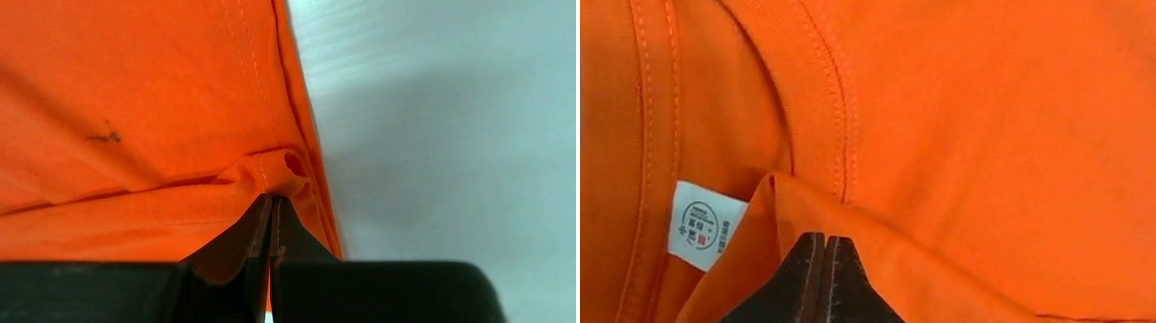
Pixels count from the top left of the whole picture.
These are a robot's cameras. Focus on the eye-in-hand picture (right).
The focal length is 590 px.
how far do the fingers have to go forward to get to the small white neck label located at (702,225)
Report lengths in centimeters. 2.6 centimetres.
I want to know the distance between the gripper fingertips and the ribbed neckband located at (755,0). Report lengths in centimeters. 7.5 centimetres.
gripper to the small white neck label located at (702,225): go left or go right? Left.
